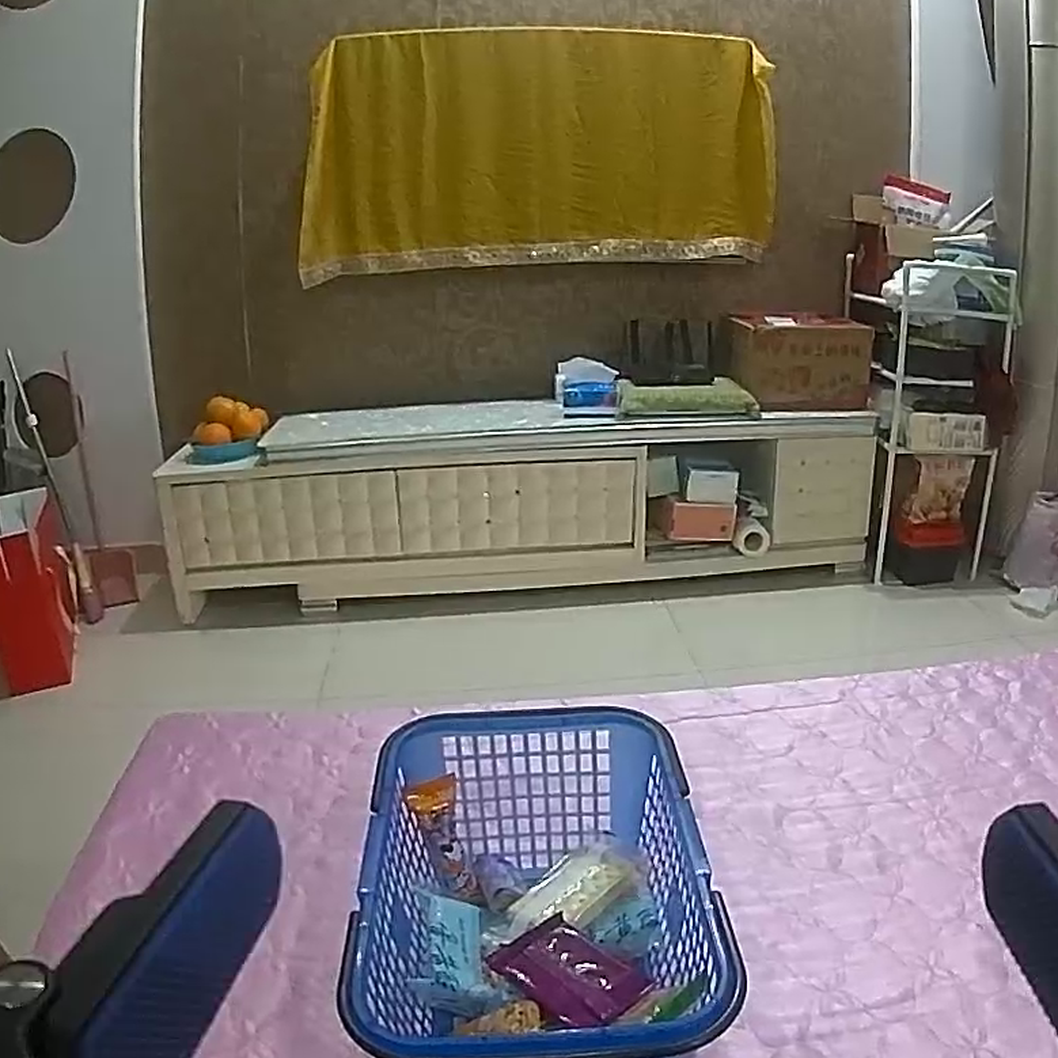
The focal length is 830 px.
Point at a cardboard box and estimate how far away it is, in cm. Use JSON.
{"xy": [801, 360], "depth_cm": 194.2}
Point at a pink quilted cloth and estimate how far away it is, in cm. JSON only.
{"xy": [887, 941], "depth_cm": 49.9}
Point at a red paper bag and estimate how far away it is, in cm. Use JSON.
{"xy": [25, 588], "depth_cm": 140.3}
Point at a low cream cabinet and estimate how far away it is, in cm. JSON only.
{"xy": [520, 500], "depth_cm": 186.6}
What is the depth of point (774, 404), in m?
1.968
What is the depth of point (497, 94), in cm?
175.5
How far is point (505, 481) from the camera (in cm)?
184.2
